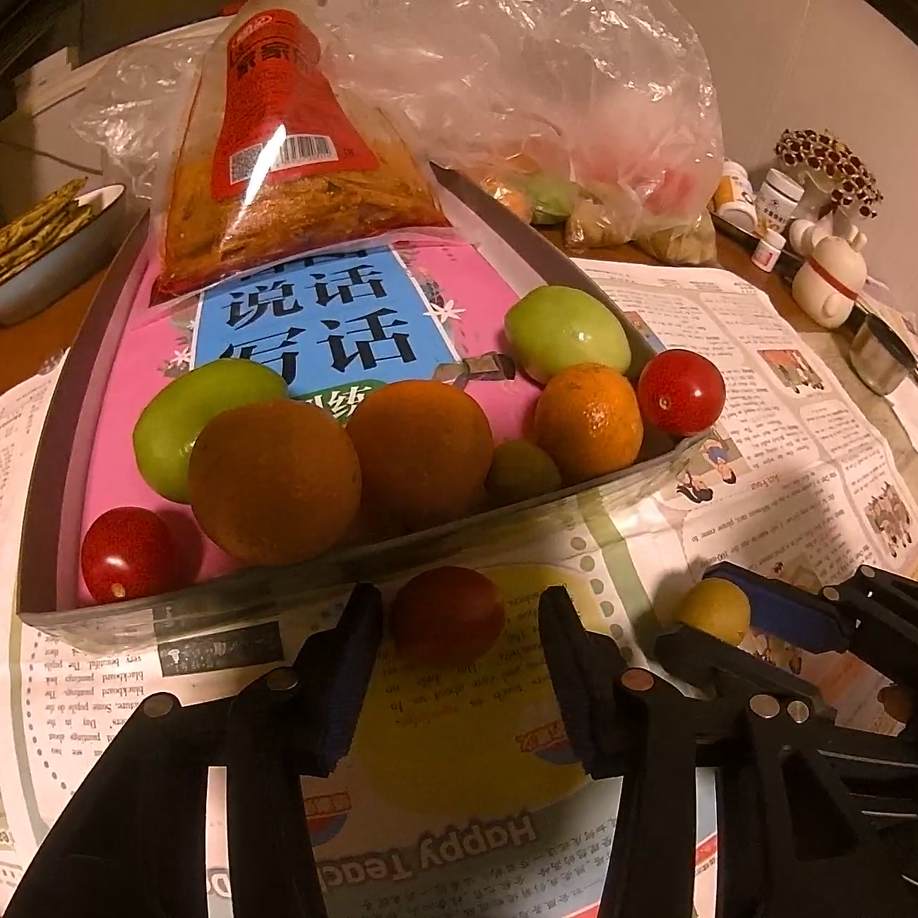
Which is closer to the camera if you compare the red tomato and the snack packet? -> The red tomato is nearer.
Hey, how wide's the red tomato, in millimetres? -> Probably around 30 millimetres.
